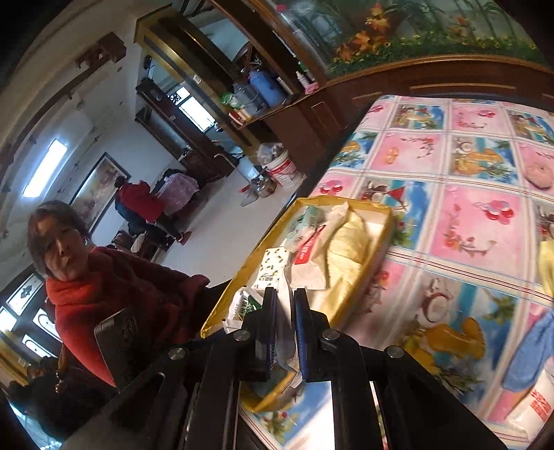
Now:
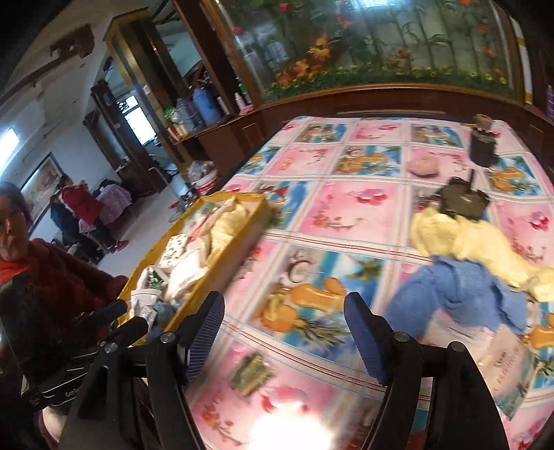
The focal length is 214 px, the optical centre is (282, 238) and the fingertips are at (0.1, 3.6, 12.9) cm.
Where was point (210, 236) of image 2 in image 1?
[325, 258]
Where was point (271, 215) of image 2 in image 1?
[394, 228]
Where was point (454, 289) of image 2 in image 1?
out of view
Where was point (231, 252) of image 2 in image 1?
[361, 284]
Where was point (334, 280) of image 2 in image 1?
[471, 321]
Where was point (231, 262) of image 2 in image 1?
[358, 294]
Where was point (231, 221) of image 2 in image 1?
[352, 239]
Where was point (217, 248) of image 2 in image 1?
[339, 277]
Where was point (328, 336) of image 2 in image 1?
[460, 385]
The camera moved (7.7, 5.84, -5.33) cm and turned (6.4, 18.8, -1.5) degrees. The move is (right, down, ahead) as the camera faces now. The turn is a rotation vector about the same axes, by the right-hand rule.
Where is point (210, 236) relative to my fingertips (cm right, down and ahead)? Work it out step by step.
In image 1: (325, 258)
Lens distortion: small
Corrected for the turn = (325, 258) rotated by (-6.4, -18.8, 1.5) degrees = (253, 283)
Parallax in y = 283 - 236 = 47 px
Pixels from centre = 283 - 238 = 45 px
Depth = (focal length * move down - pixels from centre * move ahead) / parallax = (214 * 5.84 - 45 * (-5.33)) / 47 = (1249.76 - (-239.85)) / 47 = 1489.61 / 47 = 31.7 cm
Right of the camera ≈ -11.1 cm
Down from the camera ≈ -0.3 cm
From the fingertips = (right, down, depth) - fingertips = (-11.1, -0.3, 31.7) - (0.1, 3.6, 12.9) = (-11.2, -3.9, 18.8) cm
Between the fingers? no
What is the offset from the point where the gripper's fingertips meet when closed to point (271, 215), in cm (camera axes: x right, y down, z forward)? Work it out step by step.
In image 1: (394, 228)
Lens distortion: too large to triangulate
Depth ≈ 34.4 cm
Right of the camera = (x - centre x) * depth / focal length = (271 - 282) * 34.4 / 214 = -1.8 cm
Down from the camera = (y - centre y) * depth / focal length = (215 - 238) * 34.4 / 214 = -3.7 cm
From the fingertips = (right, down, depth) - fingertips = (-1.8, -3.7, 34.4) - (0.1, 3.6, 12.9) = (-1.9, -7.3, 21.5) cm
Between the fingers? no
